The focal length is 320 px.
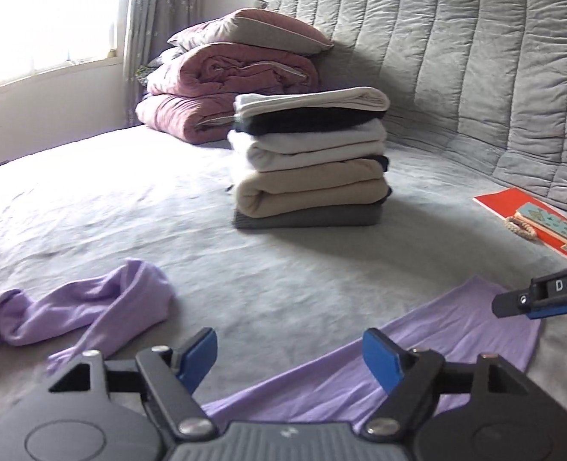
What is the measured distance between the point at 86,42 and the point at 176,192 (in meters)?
2.401

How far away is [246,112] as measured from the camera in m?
0.340

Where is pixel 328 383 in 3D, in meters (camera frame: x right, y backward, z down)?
(0.029, -0.188, 0.098)

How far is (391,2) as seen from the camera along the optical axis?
81.3cm

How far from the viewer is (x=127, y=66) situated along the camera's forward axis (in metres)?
1.878

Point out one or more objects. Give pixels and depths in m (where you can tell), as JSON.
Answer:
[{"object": "lilac garment", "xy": [443, 351]}, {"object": "quilted grey headboard", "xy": [508, 64], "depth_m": 0.555}]

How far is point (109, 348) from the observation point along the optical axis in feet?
0.650

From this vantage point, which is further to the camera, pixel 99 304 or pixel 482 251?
pixel 482 251

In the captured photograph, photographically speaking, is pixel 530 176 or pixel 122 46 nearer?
pixel 530 176

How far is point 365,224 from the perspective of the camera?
0.413 m

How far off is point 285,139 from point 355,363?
257 millimetres

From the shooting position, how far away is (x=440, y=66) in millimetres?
710

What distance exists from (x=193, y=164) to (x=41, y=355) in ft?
1.739

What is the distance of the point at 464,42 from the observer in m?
0.646

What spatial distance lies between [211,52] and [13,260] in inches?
31.48

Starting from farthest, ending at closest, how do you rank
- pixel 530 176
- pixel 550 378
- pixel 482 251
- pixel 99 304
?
pixel 530 176 → pixel 482 251 → pixel 99 304 → pixel 550 378

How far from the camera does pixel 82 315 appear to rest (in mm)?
226

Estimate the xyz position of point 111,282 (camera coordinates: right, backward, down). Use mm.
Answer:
(-153, -253, 44)
